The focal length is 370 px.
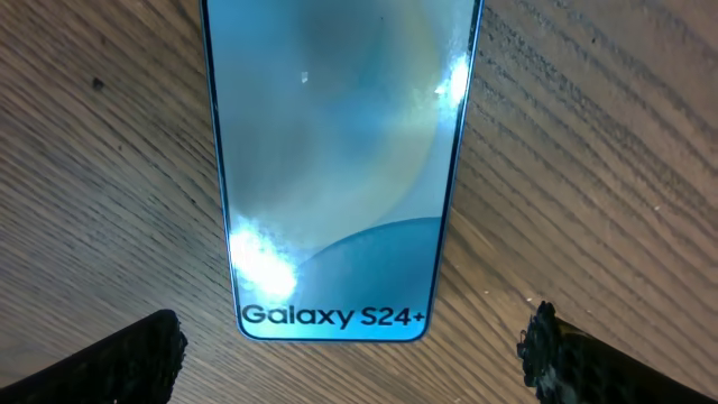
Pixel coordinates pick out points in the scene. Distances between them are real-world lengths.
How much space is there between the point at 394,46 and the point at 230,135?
55 millimetres

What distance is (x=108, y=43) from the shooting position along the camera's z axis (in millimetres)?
106

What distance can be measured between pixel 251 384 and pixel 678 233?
190mm

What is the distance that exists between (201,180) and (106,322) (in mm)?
79

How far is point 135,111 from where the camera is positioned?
0.11 meters

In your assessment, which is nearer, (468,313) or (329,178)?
(329,178)

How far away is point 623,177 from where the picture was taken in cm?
13.1

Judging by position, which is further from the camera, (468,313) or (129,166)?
(468,313)

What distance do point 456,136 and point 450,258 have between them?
2.02 inches

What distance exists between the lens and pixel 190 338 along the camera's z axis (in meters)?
0.15

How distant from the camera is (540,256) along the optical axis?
0.14 m

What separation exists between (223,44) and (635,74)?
0.418 ft

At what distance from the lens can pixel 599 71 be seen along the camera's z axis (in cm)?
11.6

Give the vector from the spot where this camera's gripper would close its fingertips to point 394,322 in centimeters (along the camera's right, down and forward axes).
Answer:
(1.4, 1.3, 4.7)

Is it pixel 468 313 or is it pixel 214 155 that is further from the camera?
pixel 468 313

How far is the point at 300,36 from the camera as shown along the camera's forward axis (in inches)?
3.92

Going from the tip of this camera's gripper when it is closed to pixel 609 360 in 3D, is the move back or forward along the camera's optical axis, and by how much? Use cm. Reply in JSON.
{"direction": "back", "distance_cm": 2.7}

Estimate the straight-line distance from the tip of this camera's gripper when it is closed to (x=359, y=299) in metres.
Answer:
0.04

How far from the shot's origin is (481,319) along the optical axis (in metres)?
0.15

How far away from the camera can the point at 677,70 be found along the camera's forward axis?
0.12 m

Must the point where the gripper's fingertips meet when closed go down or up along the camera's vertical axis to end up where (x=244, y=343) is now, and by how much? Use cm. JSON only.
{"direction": "down", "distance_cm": 2.7}

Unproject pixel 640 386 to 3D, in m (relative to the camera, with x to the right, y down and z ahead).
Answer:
(0.047, 0.031, 0.061)

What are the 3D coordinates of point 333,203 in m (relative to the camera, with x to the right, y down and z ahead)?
(-0.009, 0.000, 0.120)

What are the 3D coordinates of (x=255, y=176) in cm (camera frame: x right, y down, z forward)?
(-3.3, -0.8, 11.6)

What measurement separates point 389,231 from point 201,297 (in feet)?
0.27
